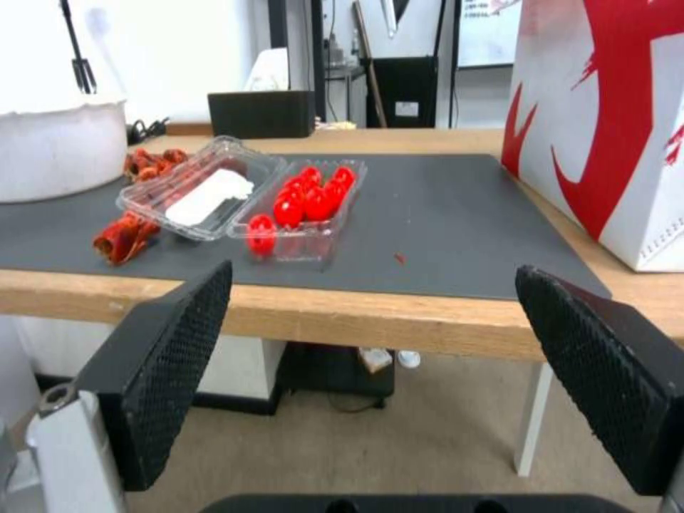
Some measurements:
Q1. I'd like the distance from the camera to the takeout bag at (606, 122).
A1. 0.293 m.

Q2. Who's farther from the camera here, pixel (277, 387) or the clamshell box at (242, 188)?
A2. Pixel (277, 387).

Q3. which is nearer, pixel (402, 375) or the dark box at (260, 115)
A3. The dark box at (260, 115).

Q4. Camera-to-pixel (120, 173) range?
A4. 0.545 m.

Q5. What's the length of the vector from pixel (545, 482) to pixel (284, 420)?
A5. 0.802 m.

